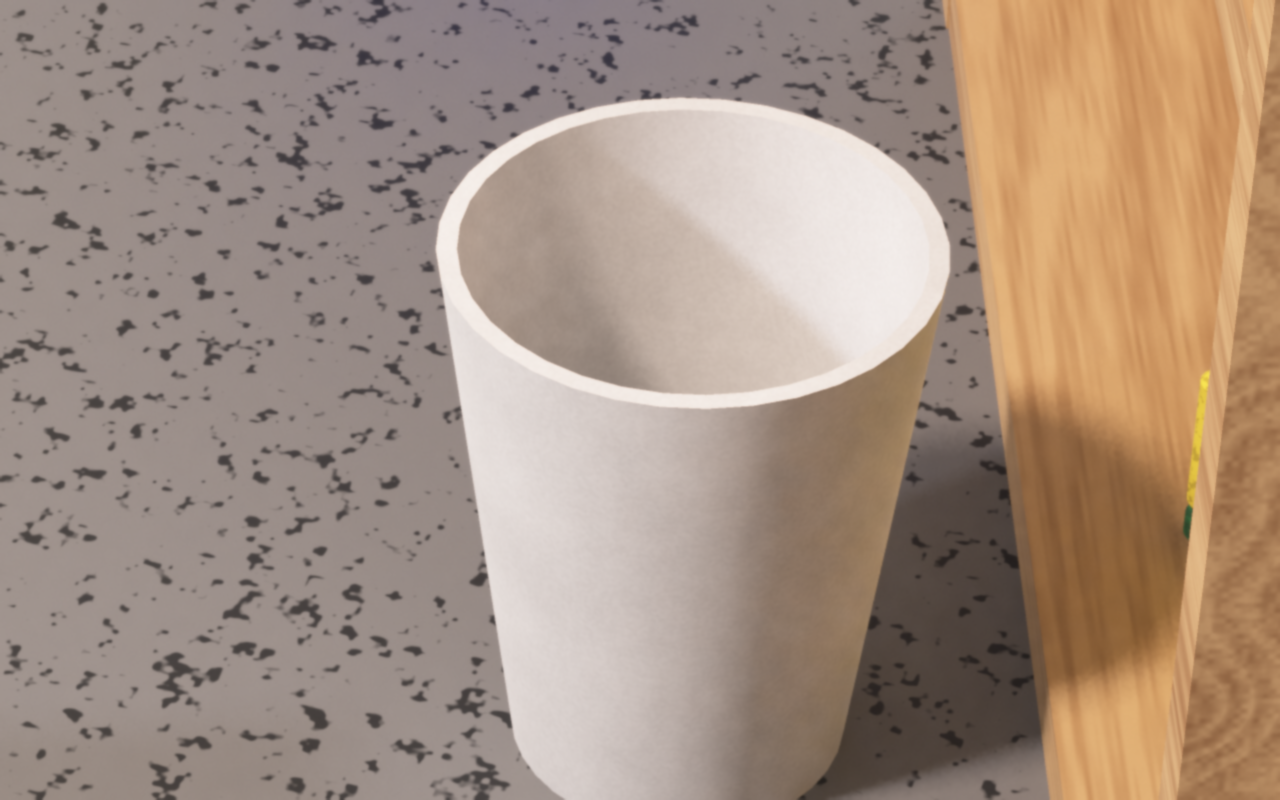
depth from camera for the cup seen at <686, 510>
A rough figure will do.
70 centimetres.
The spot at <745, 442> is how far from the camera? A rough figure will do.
69 centimetres.
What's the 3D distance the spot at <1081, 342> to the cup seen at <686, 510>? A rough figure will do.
15 centimetres.
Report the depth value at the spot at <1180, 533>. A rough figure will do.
80 centimetres.
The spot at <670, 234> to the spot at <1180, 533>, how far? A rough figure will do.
10 centimetres.
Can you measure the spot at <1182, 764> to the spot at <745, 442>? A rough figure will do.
10 centimetres.
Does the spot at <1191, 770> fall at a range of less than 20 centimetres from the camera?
No.
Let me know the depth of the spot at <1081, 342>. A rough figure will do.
84 centimetres.
